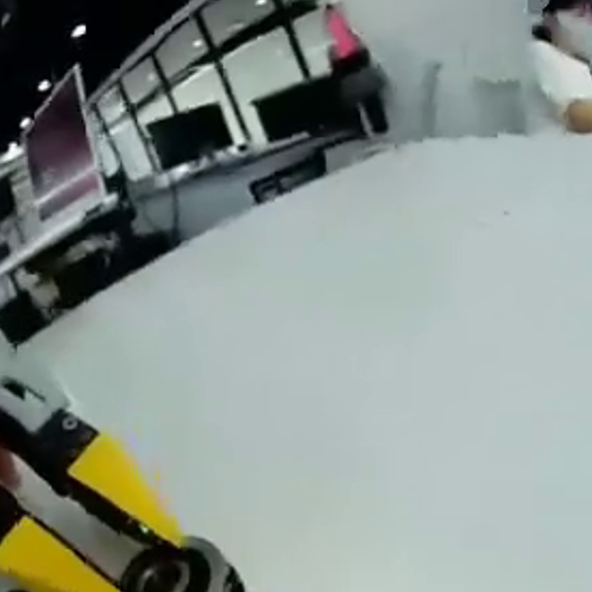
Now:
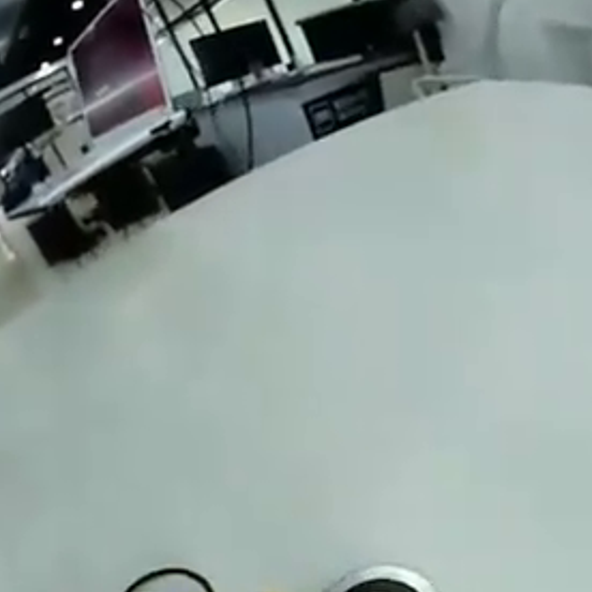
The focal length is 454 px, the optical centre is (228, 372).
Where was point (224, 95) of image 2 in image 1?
[179, 178]
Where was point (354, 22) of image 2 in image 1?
[304, 100]
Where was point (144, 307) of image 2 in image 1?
[61, 370]
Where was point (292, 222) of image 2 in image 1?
[195, 289]
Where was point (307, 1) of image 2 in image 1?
[262, 80]
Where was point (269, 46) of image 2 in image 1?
[221, 127]
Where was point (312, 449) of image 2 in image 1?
[157, 466]
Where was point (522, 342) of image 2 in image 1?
[360, 362]
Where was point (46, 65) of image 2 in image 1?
[13, 147]
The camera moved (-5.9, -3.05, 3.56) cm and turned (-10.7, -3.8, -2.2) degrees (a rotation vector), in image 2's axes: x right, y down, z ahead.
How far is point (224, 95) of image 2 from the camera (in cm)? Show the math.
In image 1: (179, 178)
Lens distortion: too large to triangulate
Depth by eye ≈ 215.3 cm
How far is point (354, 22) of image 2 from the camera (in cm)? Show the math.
In image 1: (304, 100)
Lens distortion: too large to triangulate
Depth by eye ≈ 223.7 cm
